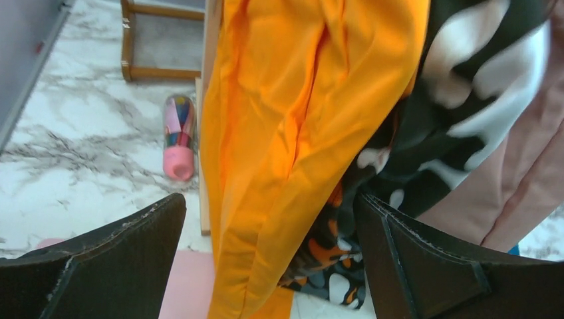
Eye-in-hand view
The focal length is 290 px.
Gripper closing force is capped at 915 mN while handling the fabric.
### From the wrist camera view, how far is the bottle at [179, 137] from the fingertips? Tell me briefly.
0.306 metres away.

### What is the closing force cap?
The closing force is capped at 915 mN.

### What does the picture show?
A gripper's two dark fingers are around or near orange and patterned fabric above a white marble-look surface.

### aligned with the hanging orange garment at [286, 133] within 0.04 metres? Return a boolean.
true

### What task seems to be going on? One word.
Grasping

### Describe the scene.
Two dark gripper fingers reach in from the bottom of the view toward bright orange fabric, with a dark patterned cloth and a pale pink cloth beside it. Below is a white marble-look surface with grey veins. A small pink object with a darker, multicolored upper part lies on it, near a wooden frame-like item.

